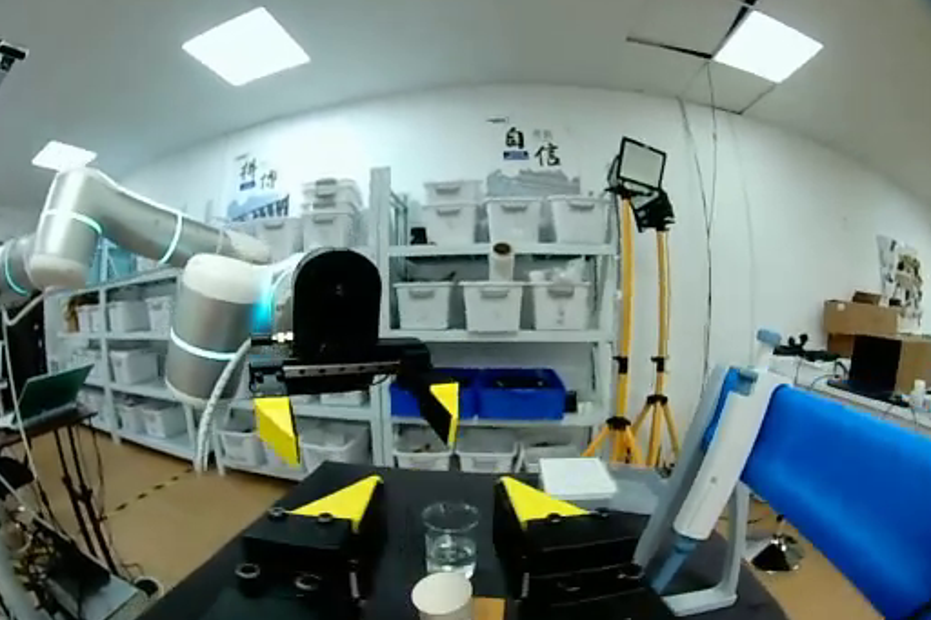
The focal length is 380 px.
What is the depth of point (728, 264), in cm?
204.3
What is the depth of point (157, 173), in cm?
265.8
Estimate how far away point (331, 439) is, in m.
2.064
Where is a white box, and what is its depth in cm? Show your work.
Position in the image: (424, 300)
Edge pixels: (399, 305), (450, 305)
Apparent size = 450 - 399 = 51 px
True size ≈ 25.1 cm
Distance = focal length × true size / apparent size = 380 × 25.1 / 51 = 187.0 cm
